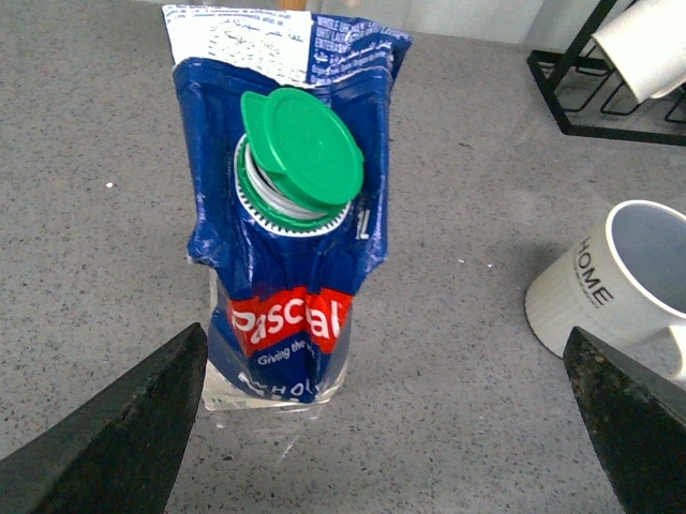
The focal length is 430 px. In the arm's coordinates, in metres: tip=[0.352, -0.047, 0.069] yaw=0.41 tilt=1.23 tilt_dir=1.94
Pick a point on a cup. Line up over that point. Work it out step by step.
Cup: at (644, 40)
Where the gripper would land: (310, 499)
Gap right in the picture ~ 0.256 m
Gap up in the picture ~ 0.338 m
Picture right, in the arm's axes = (cos(yaw), sin(yaw)) = (cos(0.41), sin(0.41)) = (0.917, 0.399)
Picture up, in the arm's axes = (-sin(yaw), cos(yaw)) = (-0.399, 0.917)
Move = gap right * picture right + gap up * picture up = 0.256 * (0.917, 0.399) + 0.338 * (-0.399, 0.917) = (0.100, 0.412) m
New position = tip + move = (0.352, -0.047) + (0.100, 0.412) = (0.452, 0.365) m
Length of the move = sqrt(0.100**2 + 0.412**2) = 0.424 m
Lined up already (within 0.02 m)? 0.424 >= 0.02, so no
